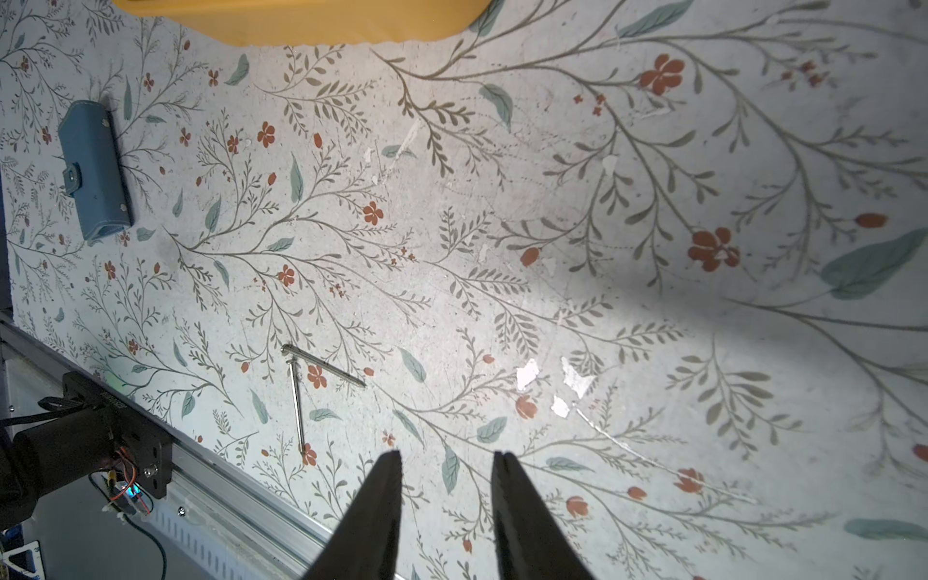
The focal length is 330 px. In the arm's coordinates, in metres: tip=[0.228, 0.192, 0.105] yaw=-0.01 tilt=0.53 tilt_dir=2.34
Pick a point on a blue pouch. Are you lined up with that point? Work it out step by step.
Blue pouch: pixel (95, 169)
Going straight down, the gripper lands at: (517, 362)
Offset right in the image ≈ -0.379 m
Offset up in the image ≈ 0.126 m
Image right, in the arm's axes = (cos(yaw), sin(yaw)) = (cos(-0.01), sin(-0.01)) = (1.000, -0.010)
Image up, in the arm's axes = (-sin(yaw), cos(yaw)) = (0.010, 1.000)
Move = offset right × image right + offset up × image up = -0.379 × (1.000, -0.010) + 0.126 × (0.010, 1.000) = (-0.378, 0.130) m
Goal = tip + move = (0.228, 0.192) + (-0.378, 0.130) = (-0.150, 0.322) m
Length of the move = √((-0.378)² + 0.130²) = 0.400 m
Lined up (within 0.02 m)? 0.400 ≥ 0.02, so no
